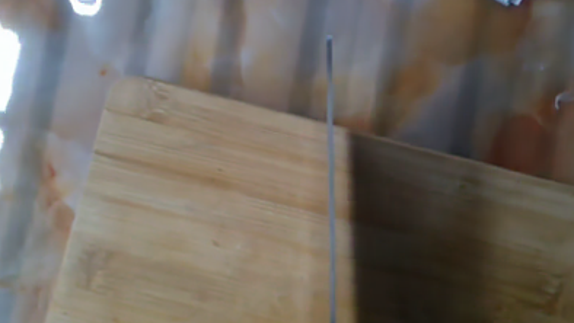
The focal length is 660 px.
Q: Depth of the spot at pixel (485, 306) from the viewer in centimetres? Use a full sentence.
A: From the viewpoint of this photo, the spot at pixel (485, 306) is 28.5 cm away.
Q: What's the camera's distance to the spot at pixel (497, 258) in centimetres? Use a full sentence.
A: The picture puts the spot at pixel (497, 258) at a depth of 28.6 cm.
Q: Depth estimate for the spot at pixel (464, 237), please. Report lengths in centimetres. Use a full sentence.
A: The spot at pixel (464, 237) lies at roughly 28.8 cm from the camera.
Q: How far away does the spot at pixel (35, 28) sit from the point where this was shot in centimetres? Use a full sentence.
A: As far as I can tell, the spot at pixel (35, 28) is 32.6 cm from the camera.
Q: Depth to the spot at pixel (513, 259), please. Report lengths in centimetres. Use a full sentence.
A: The spot at pixel (513, 259) sits 28.5 cm from the camera.
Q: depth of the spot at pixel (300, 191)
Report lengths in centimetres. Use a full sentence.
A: The spot at pixel (300, 191) has a depth from the camera of 29.5 cm.
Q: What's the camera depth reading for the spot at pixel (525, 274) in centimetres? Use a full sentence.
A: The spot at pixel (525, 274) has a depth from the camera of 28.4 cm.
